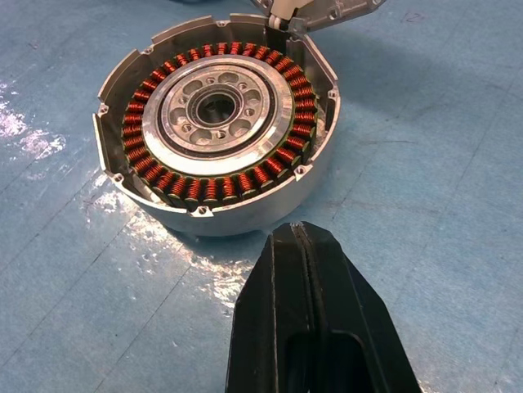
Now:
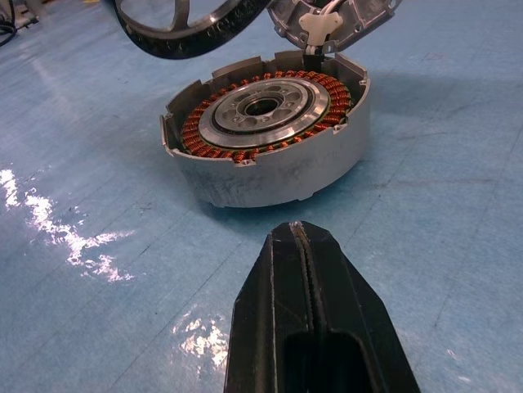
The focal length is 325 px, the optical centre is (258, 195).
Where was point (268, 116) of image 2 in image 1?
[224, 130]
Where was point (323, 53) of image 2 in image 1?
[289, 30]
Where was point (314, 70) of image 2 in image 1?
[277, 48]
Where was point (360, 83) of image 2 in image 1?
[329, 94]
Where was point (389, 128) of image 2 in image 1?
[353, 125]
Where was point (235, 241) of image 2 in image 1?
[190, 259]
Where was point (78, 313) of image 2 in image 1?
[35, 330]
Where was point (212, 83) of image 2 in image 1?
[152, 52]
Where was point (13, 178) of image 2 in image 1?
out of view
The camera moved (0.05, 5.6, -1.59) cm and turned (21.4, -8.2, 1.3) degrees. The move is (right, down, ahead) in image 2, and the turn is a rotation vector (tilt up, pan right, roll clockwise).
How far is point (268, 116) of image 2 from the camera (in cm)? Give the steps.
Same point in image 1: (224, 130)
Lens distortion: small
Corrected for the turn = (224, 130) rotated by (-21.4, 8.2, -1.3) degrees = (271, 253)
Disparity in y = 253 − 116 = 137 px
Pixels from centre = 253 − 195 = 58 px
Depth = (focal length × move down − pixels from centre × move ahead) ÷ disparity = (325 × 5.6 − 58 × (-1.59)) ÷ 137 = (1820 − (-92.22)) ÷ 137 = 1912.22 ÷ 137 = 14.0 cm
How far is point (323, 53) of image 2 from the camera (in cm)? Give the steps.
Same point in image 1: (289, 30)
Lens distortion: small
Corrected for the turn = (289, 30) rotated by (-21.4, 8.2, -1.3) degrees = (329, 161)
Disparity in y = 161 − 53 = 108 px
Pixels from centre = 161 − 195 = -34 px
Depth = (focal length × move down − pixels from centre × move ahead) ÷ disparity = (325 × 5.6 − (-34) × (-1.59)) ÷ 108 = (1820 − 54.06) ÷ 108 = 1765.94 ÷ 108 = 16.4 cm
